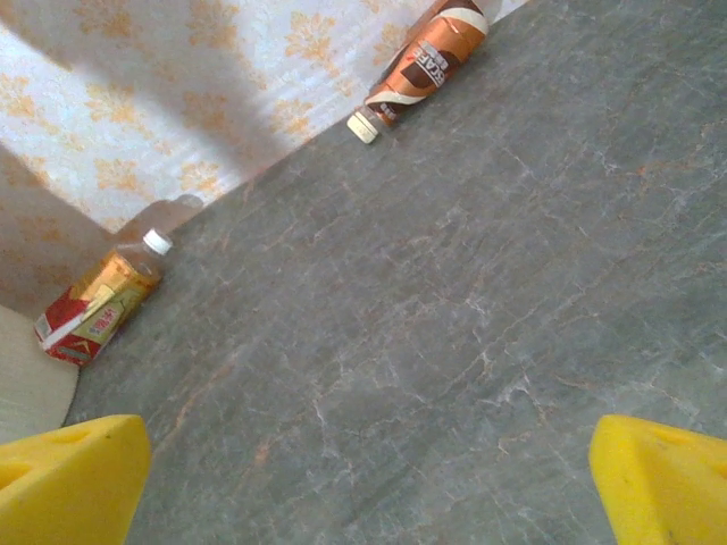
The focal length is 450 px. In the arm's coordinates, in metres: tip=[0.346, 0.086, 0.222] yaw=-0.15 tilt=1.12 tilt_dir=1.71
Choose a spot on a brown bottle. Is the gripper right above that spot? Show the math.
Brown bottle: pixel (426, 63)
Spot straight below the gripper: (560, 513)
Error right in the picture ≈ -0.026 m
Error up in the picture ≈ 0.380 m
Picture right, in the arm's axes = (cos(yaw), sin(yaw)) = (cos(-0.15), sin(-0.15)) = (0.989, -0.149)
Picture up, in the arm's axes = (-sin(yaw), cos(yaw)) = (0.149, 0.989)
Move = error right × picture right + error up × picture up = -0.026 × (0.989, -0.149) + 0.380 × (0.149, 0.989) = (0.031, 0.380) m
Target = tip + move = (0.346, 0.086) + (0.031, 0.380) = (0.377, 0.466) m
Distance to move = √(0.031² + 0.380²) = 0.381 m
Lined up (within 0.02 m)? 0.381 ≥ 0.02, so no
